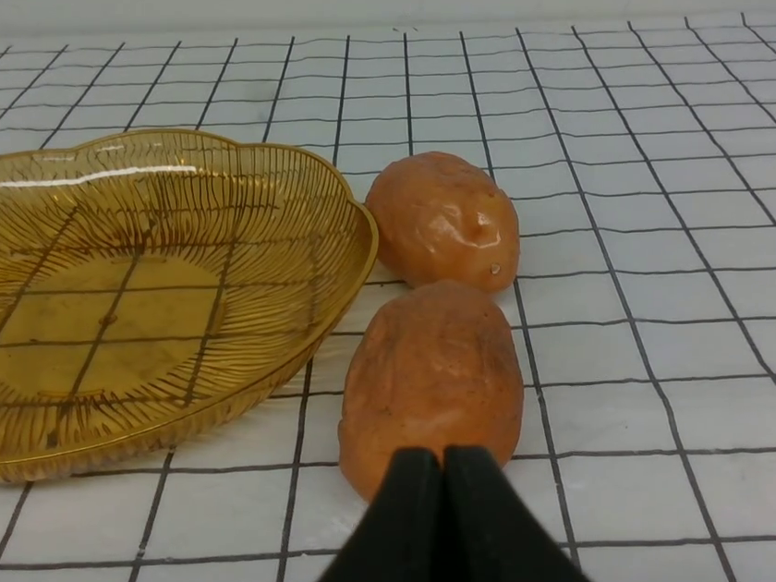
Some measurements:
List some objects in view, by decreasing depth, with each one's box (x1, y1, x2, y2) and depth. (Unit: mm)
- orange-brown potato: [365, 152, 520, 294]; 371 mm
- orange-brown potato: [338, 280, 524, 502]; 270 mm

